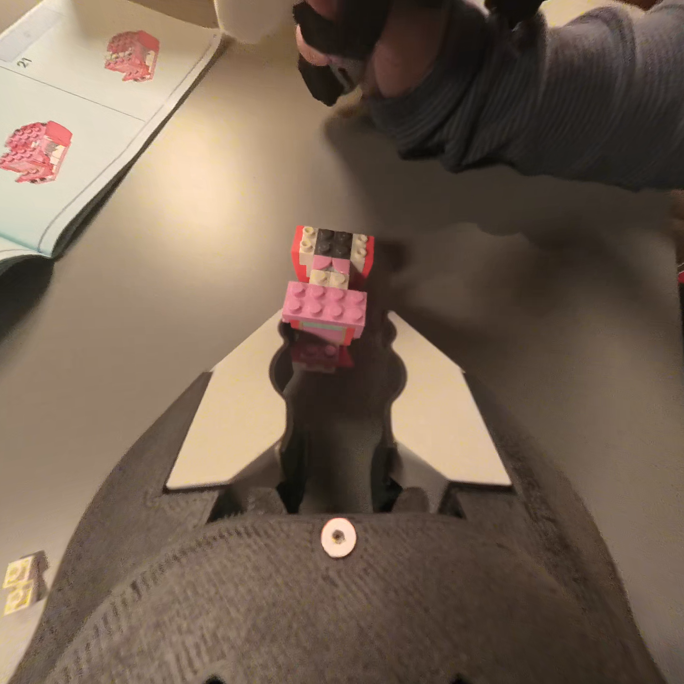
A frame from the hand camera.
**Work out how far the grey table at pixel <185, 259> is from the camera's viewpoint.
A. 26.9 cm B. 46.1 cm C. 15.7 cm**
C. 15.7 cm

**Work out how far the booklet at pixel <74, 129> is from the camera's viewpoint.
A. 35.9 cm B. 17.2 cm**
B. 17.2 cm

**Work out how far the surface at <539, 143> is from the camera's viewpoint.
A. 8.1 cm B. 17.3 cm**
B. 17.3 cm

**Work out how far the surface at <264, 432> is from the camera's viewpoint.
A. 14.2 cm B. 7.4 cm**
B. 7.4 cm

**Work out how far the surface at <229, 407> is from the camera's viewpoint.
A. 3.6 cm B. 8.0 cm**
B. 8.0 cm

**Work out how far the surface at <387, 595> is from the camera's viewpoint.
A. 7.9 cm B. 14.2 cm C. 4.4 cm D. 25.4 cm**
C. 4.4 cm

